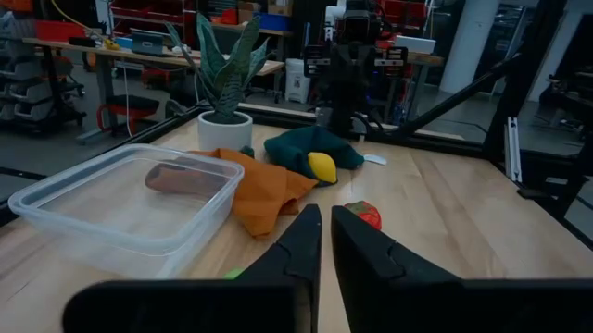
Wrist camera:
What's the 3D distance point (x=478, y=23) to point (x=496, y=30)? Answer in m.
0.352 m

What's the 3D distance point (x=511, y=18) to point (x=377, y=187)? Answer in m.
5.832 m

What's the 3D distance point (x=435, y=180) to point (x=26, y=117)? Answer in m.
3.928 m

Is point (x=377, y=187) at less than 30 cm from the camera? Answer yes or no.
No

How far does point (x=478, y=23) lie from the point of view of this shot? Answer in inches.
185.5 in

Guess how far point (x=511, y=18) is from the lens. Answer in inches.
185.4 in

